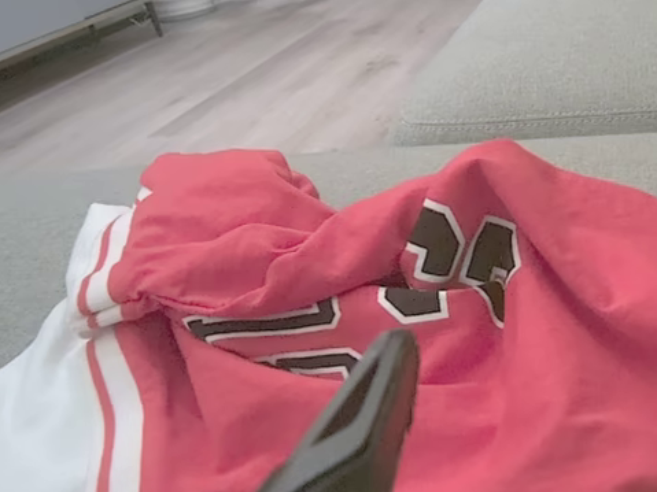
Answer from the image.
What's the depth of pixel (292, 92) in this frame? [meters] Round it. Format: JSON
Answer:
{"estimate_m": 2.1}
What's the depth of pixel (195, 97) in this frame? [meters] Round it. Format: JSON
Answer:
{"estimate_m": 2.3}
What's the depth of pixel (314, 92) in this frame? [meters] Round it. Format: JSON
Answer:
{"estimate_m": 2.1}
